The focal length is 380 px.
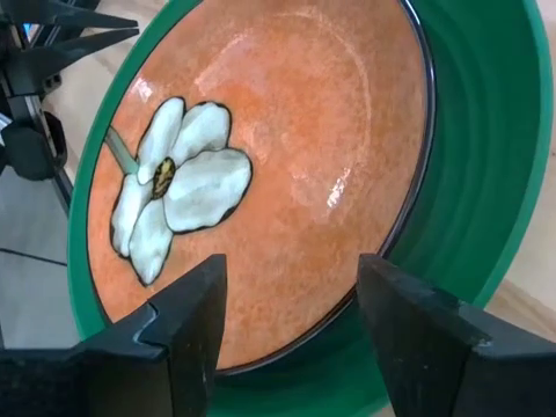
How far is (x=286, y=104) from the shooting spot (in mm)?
192

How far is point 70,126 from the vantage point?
36.3cm

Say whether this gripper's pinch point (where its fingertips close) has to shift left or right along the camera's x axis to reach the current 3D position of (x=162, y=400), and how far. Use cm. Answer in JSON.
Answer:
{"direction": "left", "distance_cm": 2.6}

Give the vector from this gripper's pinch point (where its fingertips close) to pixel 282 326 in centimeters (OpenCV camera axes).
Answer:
(-0.6, 2.8, 3.6)

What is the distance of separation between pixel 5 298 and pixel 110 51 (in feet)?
7.965

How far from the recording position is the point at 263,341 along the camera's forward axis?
14.5 centimetres

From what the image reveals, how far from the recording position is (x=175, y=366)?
62 millimetres

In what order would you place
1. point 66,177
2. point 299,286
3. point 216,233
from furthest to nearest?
1. point 66,177
2. point 216,233
3. point 299,286

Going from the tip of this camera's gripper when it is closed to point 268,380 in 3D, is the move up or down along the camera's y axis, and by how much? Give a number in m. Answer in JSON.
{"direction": "down", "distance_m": 0.048}

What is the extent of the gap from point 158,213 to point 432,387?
17.6 centimetres

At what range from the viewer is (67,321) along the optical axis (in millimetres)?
1728

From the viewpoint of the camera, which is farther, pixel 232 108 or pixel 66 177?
pixel 66 177

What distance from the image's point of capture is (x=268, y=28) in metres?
0.212

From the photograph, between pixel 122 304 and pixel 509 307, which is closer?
pixel 509 307

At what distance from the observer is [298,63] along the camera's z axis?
0.636 feet

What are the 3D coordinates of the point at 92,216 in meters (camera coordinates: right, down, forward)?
(-0.113, 0.005, 0.226)

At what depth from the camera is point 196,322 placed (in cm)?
7.2

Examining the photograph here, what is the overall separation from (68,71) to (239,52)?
0.917 feet

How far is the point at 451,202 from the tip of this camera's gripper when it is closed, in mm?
61

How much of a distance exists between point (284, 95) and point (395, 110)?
0.066 m

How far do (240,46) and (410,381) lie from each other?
7.93 inches

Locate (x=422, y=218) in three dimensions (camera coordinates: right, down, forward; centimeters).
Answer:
(5.3, 0.4, 14.1)

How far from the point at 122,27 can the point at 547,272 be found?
0.276 meters

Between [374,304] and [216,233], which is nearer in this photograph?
[374,304]

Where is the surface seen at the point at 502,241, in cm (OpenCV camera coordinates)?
(6.4, 0.9, 10.8)

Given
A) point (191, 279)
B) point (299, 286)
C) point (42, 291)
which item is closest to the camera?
point (191, 279)

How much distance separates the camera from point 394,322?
84 millimetres
